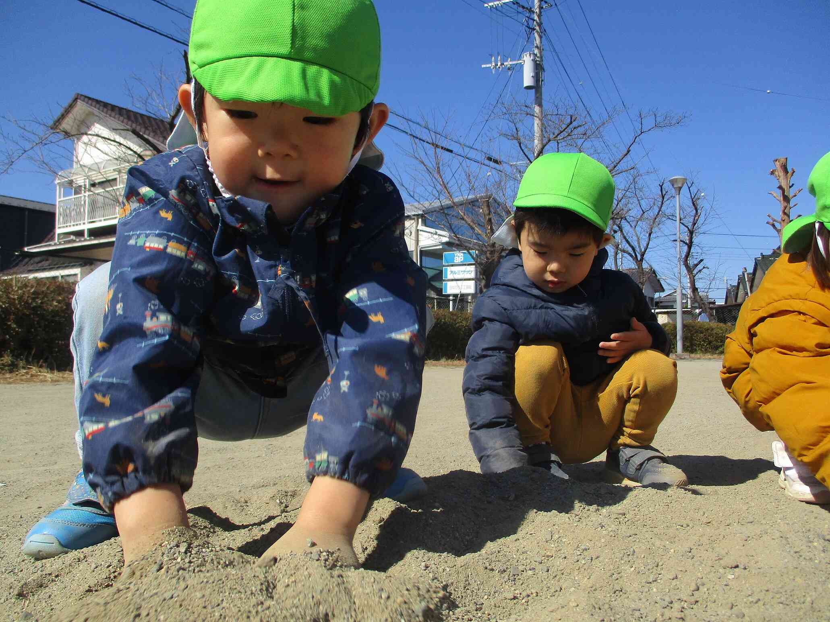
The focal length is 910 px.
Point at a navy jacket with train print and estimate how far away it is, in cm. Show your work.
Location: (254, 323)
Endpoints: (97, 353), (423, 293)
Size in pixels = √((423 - 97)² + (353 - 293)²) = 331 px
Real size ≈ 40.0 cm
Depth = focal length × real size / size in pixels = 910 × 40.0 / 331 = 110.0 cm
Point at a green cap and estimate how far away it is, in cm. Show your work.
Location: (568, 186)
Endpoints: (522, 177), (613, 196)
Size in pixels = √((613 - 522)² + (196 - 177)²) = 93 px
Real size ≈ 15.3 cm
Depth = focal length × real size / size in pixels = 910 × 15.3 / 93 = 149.7 cm
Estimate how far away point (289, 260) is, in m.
1.133
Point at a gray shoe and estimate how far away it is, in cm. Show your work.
Location: (642, 468)
Endpoints: (605, 462), (688, 478)
Size in pixels = √((688 - 605)² + (478 - 462)²) = 85 px
Real size ≈ 13.2 cm
Depth = focal length × real size / size in pixels = 910 × 13.2 / 85 = 141.3 cm
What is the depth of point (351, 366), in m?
1.054
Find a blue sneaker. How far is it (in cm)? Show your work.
Location: (71, 524)
Endpoints: (25, 554), (100, 506)
Size in pixels = √((100 - 25)² + (554 - 506)²) = 89 px
Real size ≈ 11.1 cm
Depth = focal length × real size / size in pixels = 910 × 11.1 / 89 = 113.5 cm
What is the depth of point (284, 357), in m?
1.236
